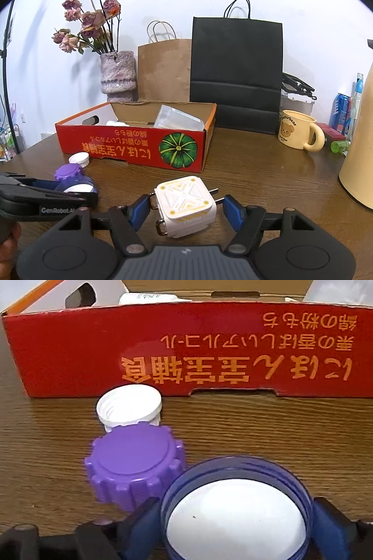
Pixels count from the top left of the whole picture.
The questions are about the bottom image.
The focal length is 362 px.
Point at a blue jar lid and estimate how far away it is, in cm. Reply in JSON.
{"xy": [234, 529], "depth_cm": 14.1}
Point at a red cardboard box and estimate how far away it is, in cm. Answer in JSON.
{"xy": [235, 357], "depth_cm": 23.0}
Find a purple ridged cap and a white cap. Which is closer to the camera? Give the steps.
Purple ridged cap: at (134, 464), depth ≈ 17.3 cm
White cap: at (129, 409), depth ≈ 21.3 cm
Depths: 17.3 < 21.3
Answer: purple ridged cap
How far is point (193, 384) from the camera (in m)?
0.244
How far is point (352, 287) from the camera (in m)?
0.248
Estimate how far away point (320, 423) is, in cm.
23.0
